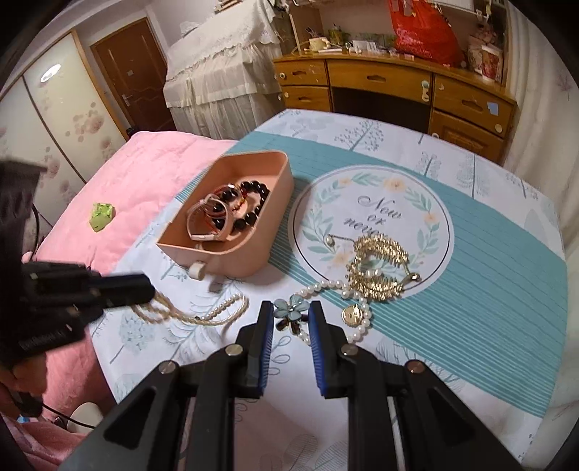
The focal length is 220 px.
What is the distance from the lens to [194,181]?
384mm

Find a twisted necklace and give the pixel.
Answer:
(220,308)

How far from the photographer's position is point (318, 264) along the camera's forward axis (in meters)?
0.230

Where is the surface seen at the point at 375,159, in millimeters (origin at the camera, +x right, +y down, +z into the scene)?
(132, -140, 307)

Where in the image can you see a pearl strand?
(358, 319)

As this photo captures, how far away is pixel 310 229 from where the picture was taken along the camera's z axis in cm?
25.9

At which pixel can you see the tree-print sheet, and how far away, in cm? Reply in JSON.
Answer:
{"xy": [470, 326], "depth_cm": 15.2}

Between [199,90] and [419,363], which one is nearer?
[419,363]

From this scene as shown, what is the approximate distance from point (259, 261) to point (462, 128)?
93.4 centimetres

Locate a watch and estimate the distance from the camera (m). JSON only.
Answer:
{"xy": [210, 221], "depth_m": 0.295}

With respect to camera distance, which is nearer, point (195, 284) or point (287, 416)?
point (287, 416)

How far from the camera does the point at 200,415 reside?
0.150 ft

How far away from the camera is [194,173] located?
2.125 ft

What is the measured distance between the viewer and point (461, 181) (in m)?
0.249

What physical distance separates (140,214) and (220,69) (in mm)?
1115

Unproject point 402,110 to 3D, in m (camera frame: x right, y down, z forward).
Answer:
(0.484, -0.602, 0.730)

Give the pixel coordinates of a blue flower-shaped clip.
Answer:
[290, 307]

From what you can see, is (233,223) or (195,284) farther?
(233,223)

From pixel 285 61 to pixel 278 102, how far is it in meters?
0.335

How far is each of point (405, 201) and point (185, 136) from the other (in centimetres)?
105.0

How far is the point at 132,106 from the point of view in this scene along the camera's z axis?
199.8cm

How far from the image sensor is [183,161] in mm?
734

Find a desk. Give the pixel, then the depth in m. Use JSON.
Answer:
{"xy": [397, 87], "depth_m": 0.649}
